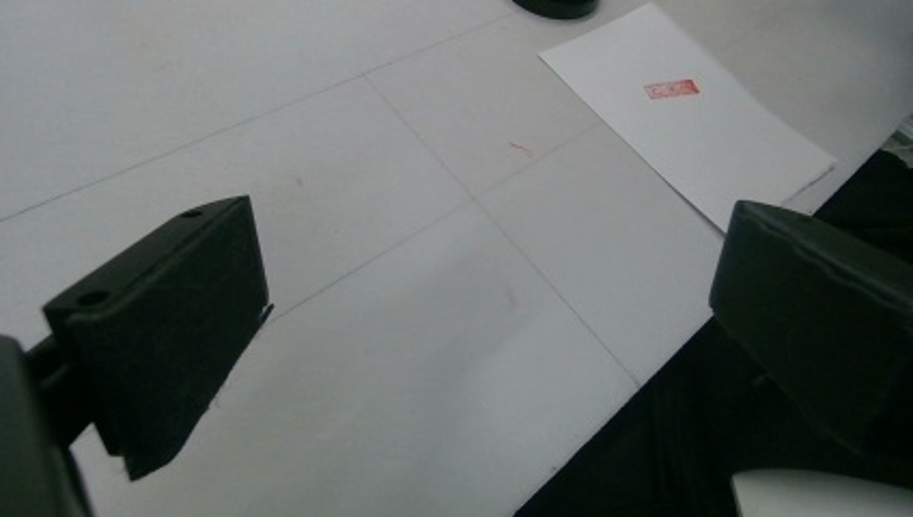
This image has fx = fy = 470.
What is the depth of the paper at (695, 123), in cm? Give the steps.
True span ≈ 14.9 cm
Edges: (591, 33), (785, 201)
Span in the image = sqrt((785 - 591)^2 + (201 - 33)^2) = 257 px
Depth = focal length * true span / span in the image = 470 * 14.9 / 257 = 27.2 cm
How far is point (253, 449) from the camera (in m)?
0.157
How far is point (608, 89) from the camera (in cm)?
26.9
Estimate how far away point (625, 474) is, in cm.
23.2
